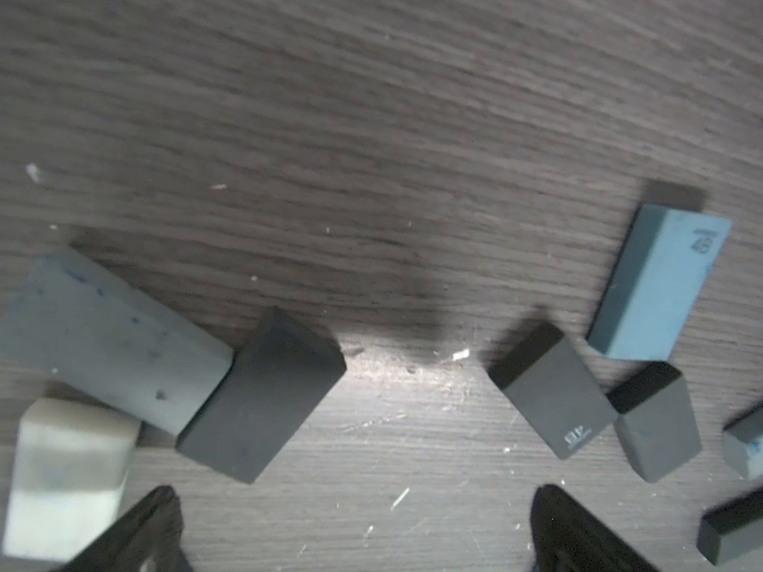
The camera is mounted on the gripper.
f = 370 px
(1) Depth estimate for the grey-blue eraser located at (109, 343), please. [mm] Roughly is fine. Spell it out.
Solution: eighty-two millimetres
(2) depth of the white eraser located at (70, 474)
[mm] Roughly is fine. Spell it out.
Solution: ninety-four millimetres
(3) Can you estimate how far the grey-blue eraser located at (109, 343) is from the dark eraser located at (262, 401) (mm)? Roughly is fine. Spell it out.
Solution: thirty-eight millimetres
